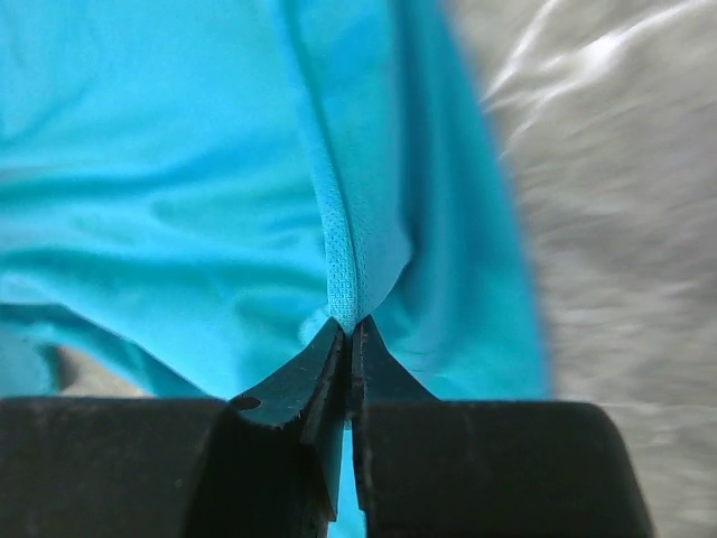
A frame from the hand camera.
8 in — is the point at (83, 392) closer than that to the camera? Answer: No.
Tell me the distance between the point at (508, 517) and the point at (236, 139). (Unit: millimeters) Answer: ~226 mm
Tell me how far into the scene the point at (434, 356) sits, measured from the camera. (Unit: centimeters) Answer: Approximately 22.4 cm.
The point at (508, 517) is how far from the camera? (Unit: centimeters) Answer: 2.8 cm from the camera.
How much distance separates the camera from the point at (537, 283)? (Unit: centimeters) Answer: 20.9 cm from the camera.
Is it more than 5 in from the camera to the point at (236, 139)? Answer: Yes.
